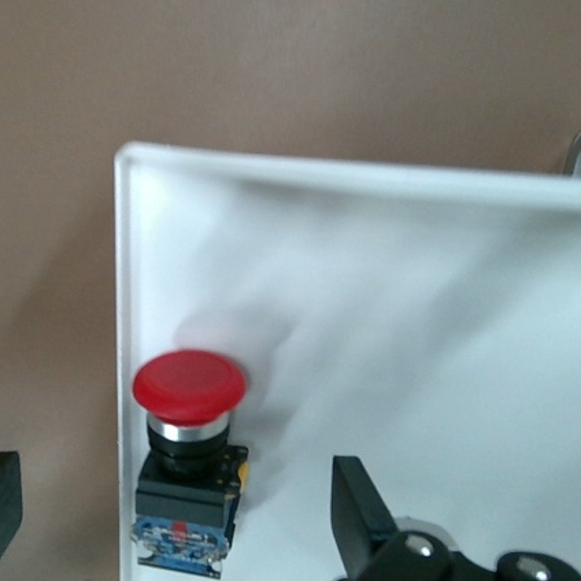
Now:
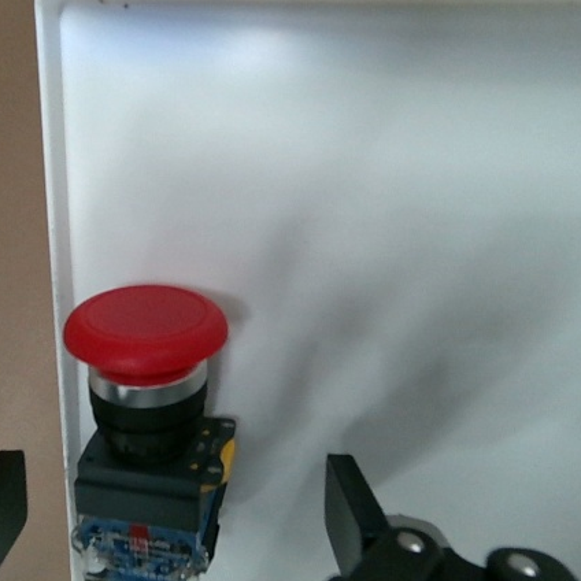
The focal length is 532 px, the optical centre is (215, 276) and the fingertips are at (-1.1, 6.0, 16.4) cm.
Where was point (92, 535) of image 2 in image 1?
[145, 529]
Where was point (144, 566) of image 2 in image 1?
[182, 552]
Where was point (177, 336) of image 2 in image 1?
[211, 392]
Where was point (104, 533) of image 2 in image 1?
[154, 528]
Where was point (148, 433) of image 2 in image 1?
[190, 459]
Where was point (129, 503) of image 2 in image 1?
[173, 507]
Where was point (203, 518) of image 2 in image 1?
[225, 518]
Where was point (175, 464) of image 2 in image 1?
[206, 480]
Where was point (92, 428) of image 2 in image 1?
[146, 453]
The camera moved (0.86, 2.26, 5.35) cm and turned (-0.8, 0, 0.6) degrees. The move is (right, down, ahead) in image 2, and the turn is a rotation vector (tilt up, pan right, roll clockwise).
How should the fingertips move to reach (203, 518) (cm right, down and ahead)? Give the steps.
In image 1: (225, 518)
Lens distortion: small
Without the rotation = (225, 518) rotated by (0.8, 0, -0.6) degrees = (227, 509)
Disparity in x = 227 - 203 = 24 px
Pixels from centre = 227 - 215 = 12 px
Depth = (focal length * move right - pixels from centre * move ahead) / disparity = (532 * 0.86 - 12 * 5.35) / 24 = (457.52 - 64.2) / 24 = 393.32 / 24 = 16.4 cm
Right of the camera = (x - centre x) * depth / focal length = (203 - 215) * 16.4 / 532 = -0.4 cm
Down from the camera = (y - centre y) * depth / focal length = (518 - 276) * 16.4 / 532 = 7.5 cm
Offset = (right, down, depth) - fingertips = (-0.4, 7.5, 16.4) - (-1.1, 6.0, 16.4) = (0.7, 1.5, 0.0) cm
Would the fingertips close on that exact spot? maybe
